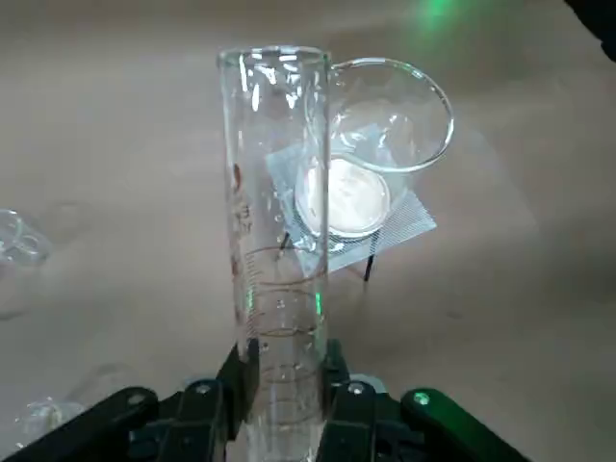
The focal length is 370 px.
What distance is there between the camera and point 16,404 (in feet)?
1.20

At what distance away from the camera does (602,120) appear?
2.019ft

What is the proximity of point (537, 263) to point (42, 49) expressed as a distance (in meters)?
0.76

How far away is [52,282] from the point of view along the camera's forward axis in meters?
0.41

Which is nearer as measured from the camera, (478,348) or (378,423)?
(378,423)

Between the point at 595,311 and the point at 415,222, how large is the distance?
1.052ft

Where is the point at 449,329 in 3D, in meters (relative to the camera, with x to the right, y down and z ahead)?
(0.169, 0.113, 0.449)

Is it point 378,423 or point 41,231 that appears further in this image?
point 41,231

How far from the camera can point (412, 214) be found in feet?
1.16

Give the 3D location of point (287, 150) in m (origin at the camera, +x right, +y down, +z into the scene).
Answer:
(-0.007, -0.025, 0.110)

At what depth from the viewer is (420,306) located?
1.496ft

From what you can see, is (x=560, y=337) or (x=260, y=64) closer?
(x=260, y=64)

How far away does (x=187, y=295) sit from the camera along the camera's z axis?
1.405 ft

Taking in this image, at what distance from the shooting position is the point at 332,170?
0.34 metres

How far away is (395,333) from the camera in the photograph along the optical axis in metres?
0.44

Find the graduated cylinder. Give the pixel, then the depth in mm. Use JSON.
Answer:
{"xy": [274, 192], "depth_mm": 111}

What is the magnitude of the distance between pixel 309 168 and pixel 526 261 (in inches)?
19.06

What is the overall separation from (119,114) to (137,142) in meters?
0.06
